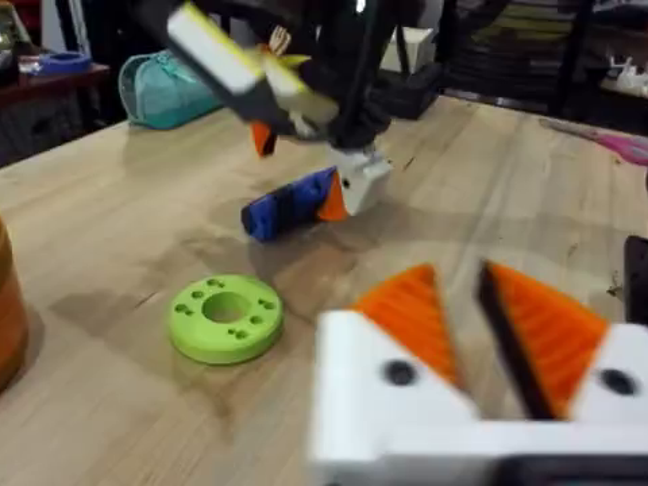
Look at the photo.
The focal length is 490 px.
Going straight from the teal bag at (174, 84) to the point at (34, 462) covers 566 millimetres.
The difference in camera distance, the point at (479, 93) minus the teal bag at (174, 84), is 989 millimetres.
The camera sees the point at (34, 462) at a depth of 297 millimetres.
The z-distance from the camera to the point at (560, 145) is 776 millimetres.
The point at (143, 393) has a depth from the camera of 341 millimetres.
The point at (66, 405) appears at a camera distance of 330 millimetres.
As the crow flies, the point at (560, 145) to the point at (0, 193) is 775 millimetres.
